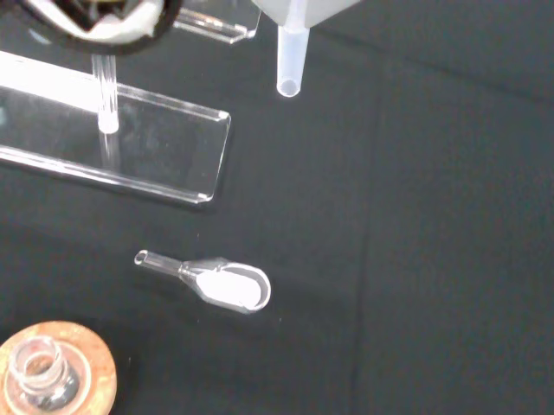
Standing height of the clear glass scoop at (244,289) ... 2.5 cm.
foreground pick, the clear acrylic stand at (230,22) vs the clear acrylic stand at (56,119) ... The clear acrylic stand at (56,119).
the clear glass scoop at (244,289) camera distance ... 42.1 cm.
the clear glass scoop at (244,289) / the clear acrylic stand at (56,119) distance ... 21.7 cm.
